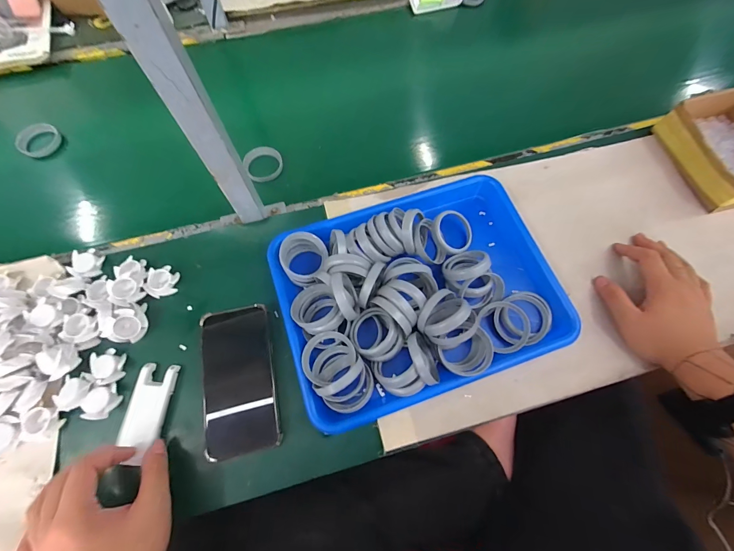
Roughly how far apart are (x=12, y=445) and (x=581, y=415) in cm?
67.1

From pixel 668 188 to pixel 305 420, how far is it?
639 millimetres

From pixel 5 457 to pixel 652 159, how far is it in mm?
957

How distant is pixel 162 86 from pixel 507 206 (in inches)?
16.11

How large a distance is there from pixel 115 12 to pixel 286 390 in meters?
0.356

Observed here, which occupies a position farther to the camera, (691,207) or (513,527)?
(691,207)

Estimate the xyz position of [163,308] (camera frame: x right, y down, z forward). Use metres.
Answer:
(-0.262, 0.042, 0.415)

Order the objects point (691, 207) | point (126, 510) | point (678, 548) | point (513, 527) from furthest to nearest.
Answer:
point (691, 207) → point (513, 527) → point (678, 548) → point (126, 510)

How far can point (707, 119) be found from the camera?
21.77 inches

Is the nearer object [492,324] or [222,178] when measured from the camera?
[222,178]

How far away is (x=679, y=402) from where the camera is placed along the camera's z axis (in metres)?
0.378

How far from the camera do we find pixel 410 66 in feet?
2.446

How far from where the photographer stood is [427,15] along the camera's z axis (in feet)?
2.272

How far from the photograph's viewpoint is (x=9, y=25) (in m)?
0.626

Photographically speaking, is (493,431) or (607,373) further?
(493,431)

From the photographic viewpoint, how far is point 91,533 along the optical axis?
0.871 feet

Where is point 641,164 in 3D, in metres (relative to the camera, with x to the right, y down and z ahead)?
(0.445, -0.179, 0.525)

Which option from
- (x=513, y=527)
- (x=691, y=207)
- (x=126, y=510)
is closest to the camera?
(x=126, y=510)

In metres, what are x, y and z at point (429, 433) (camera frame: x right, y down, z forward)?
(0.070, 0.177, 0.362)

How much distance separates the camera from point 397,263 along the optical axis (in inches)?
15.71

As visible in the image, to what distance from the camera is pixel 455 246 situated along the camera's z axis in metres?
0.448

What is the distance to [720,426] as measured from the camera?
1.100 feet

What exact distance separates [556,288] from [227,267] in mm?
424
